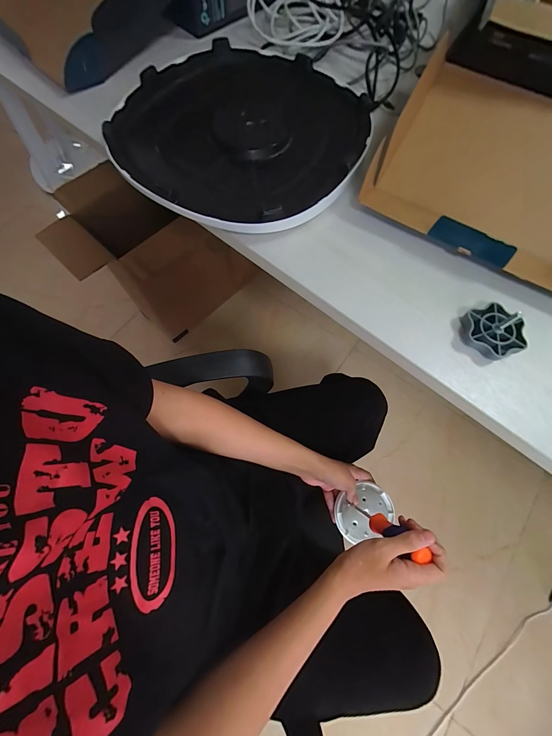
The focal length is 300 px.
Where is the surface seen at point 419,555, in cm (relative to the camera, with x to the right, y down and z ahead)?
(17.1, 22.4, 35.9)

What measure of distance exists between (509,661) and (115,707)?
1.231 meters

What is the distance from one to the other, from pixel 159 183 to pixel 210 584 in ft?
1.745

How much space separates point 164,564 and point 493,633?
1.187 meters

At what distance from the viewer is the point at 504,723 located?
84.4 cm

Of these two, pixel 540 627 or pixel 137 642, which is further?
pixel 540 627

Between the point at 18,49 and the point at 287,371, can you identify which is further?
the point at 287,371

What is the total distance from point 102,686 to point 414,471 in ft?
3.432

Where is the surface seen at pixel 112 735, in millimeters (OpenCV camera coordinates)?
(-124, 279, 229)

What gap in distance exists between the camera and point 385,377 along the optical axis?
1212mm

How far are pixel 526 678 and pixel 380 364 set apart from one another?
103.4cm

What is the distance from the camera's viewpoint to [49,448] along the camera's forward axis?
0.226 meters

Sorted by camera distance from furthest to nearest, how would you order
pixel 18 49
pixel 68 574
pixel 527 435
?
pixel 18 49, pixel 527 435, pixel 68 574

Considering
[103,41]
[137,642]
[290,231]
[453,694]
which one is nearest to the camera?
[137,642]

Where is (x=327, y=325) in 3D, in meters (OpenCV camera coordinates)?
(0.221, -0.182, 1.279)

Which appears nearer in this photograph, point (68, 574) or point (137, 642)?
point (68, 574)

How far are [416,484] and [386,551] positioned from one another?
80.6 cm

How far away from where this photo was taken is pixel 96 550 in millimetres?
274

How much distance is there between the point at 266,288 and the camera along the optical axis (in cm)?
129.8

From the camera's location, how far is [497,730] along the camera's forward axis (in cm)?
83.9

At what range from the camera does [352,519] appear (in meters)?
0.541

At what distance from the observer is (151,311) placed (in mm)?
1266

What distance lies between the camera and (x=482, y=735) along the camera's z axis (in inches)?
32.92
